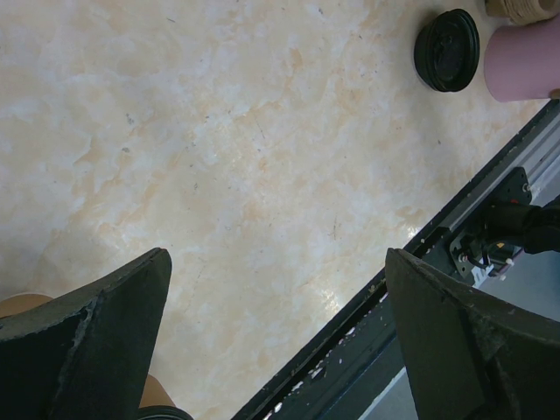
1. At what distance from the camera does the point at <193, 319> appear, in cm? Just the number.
37.1
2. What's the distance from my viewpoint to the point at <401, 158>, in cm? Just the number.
47.5
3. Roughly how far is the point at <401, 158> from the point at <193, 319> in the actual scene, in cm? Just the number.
31.1
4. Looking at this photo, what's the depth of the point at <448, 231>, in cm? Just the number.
53.4
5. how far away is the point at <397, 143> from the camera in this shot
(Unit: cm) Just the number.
46.9
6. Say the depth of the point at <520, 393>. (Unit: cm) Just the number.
6.8
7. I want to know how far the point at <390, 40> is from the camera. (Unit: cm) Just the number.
43.9
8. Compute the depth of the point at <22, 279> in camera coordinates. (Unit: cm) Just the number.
29.4
